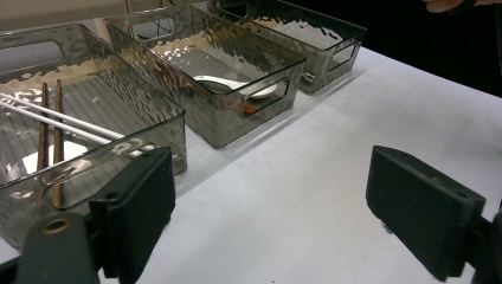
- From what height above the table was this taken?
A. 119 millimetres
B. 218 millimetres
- B.
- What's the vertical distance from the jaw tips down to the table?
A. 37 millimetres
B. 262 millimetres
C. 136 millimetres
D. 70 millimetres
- C.
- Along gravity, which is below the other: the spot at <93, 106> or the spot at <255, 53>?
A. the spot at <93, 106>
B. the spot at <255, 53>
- A.
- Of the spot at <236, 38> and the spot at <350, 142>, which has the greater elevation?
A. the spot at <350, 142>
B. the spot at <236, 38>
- B.
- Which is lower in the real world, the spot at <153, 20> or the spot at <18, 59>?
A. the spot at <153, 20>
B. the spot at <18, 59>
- B.
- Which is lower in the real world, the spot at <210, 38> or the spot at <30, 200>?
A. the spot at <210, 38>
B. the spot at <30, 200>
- A.
